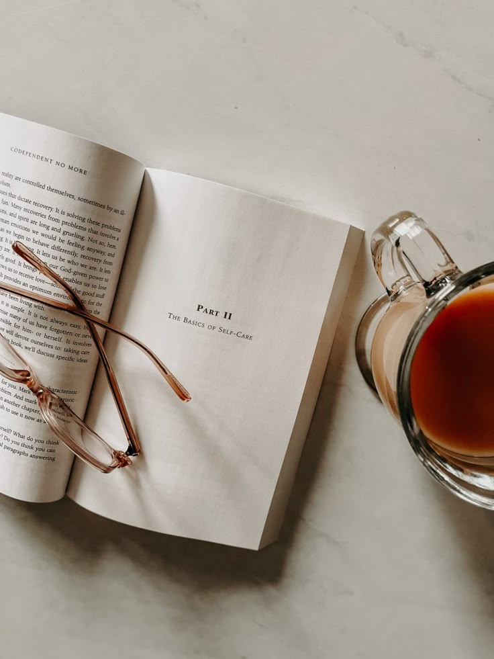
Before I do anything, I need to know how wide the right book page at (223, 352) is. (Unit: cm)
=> 12.8cm.
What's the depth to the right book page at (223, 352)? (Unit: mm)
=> 553mm.
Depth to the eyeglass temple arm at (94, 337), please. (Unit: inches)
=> 21.8in.
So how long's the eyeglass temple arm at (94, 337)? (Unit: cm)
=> 14.4cm.
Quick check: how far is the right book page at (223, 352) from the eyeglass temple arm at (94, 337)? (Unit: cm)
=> 7.7cm.
